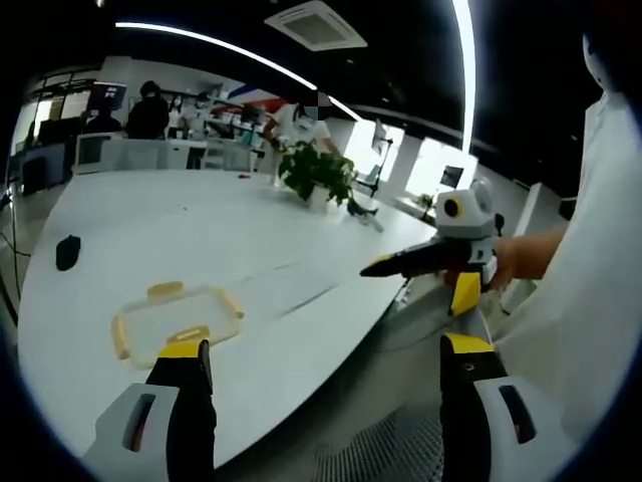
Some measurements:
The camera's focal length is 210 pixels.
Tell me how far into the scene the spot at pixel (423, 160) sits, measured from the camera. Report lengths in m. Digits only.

5.005

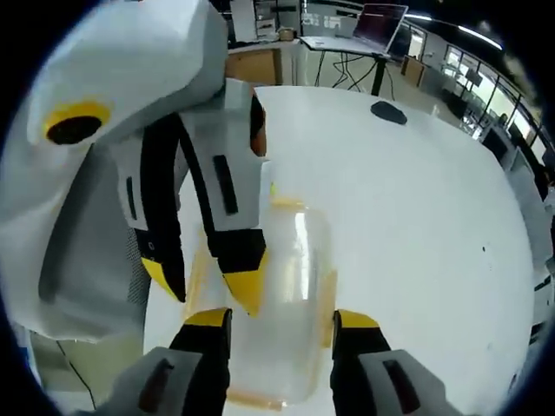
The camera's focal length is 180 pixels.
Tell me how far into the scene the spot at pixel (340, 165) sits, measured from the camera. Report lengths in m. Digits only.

0.285

